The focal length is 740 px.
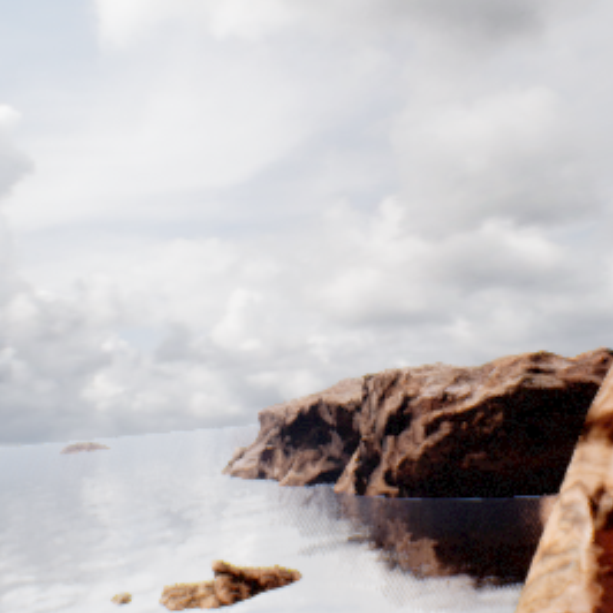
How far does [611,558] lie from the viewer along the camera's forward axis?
107 feet

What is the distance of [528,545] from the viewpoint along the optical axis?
6219 centimetres

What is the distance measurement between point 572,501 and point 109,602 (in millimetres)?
36092

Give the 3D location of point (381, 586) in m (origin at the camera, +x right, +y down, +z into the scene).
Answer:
(5.24, 18.59, 53.84)

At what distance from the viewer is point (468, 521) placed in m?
74.4

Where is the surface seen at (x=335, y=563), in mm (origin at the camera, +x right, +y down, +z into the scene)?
(2408, 19715, 62143)

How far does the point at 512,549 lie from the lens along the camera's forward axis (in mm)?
61149

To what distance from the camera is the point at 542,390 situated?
79.9m

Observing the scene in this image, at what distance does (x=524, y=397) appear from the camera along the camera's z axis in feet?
266

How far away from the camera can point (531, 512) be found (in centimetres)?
7622

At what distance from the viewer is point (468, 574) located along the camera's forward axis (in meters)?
54.5

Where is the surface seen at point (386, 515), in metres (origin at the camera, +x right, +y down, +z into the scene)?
(8.67, 21.46, 82.93)

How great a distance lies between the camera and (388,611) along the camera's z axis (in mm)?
47772
